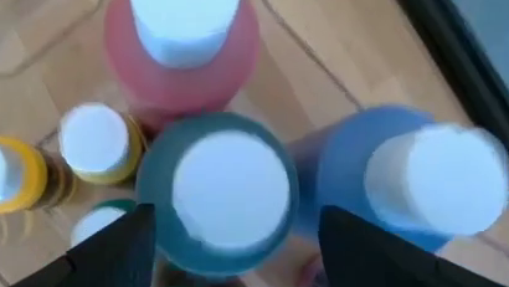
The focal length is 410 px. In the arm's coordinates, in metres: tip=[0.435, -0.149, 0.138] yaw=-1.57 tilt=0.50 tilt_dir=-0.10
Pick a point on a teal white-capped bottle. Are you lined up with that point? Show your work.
Teal white-capped bottle: pixel (225, 193)
Spot straight below the gripper: (242, 222)
Offset right in the image ≈ -0.005 m
Offset up in the image ≈ 0.008 m
Image right, in the arm's axes = (cos(yaw), sin(yaw)) = (cos(-1.57), sin(-1.57)) = (0.001, -1.000)
Image up, in the arm's axes = (-sin(yaw), cos(yaw)) = (1.000, 0.001)
Move = offset right × image right + offset up × image up = -0.005 × (0.001, -1.000) + 0.008 × (1.000, 0.001) = (0.008, 0.005) m
Target = tip + move = (0.435, -0.149) + (0.008, 0.005) = (0.443, -0.144) m
Distance to move = √(0.008² + 0.005²) = 0.009 m
Lined up (within 0.02 m)? 0.009 < 0.02, so yes
